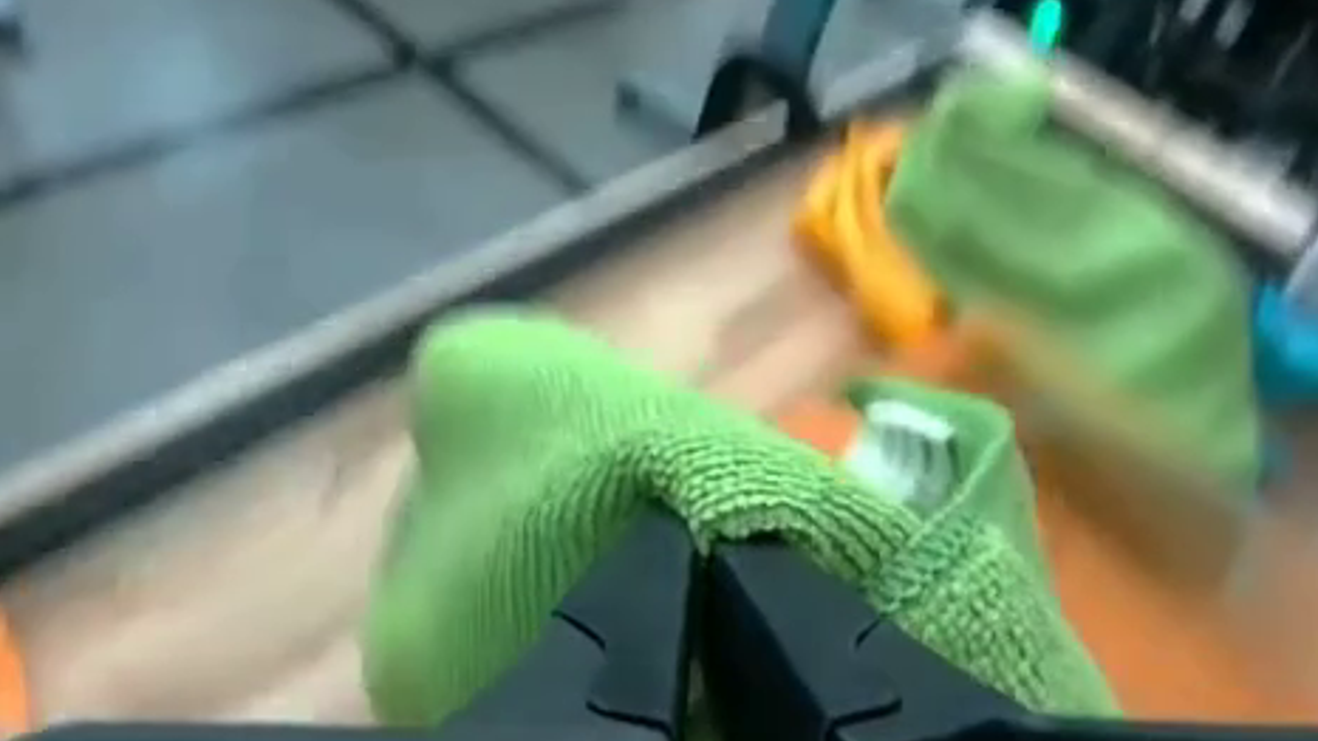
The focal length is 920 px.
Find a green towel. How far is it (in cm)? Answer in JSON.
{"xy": [1045, 236], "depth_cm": 50.5}
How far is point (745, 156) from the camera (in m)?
0.592
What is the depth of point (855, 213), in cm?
54.9
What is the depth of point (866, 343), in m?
0.511
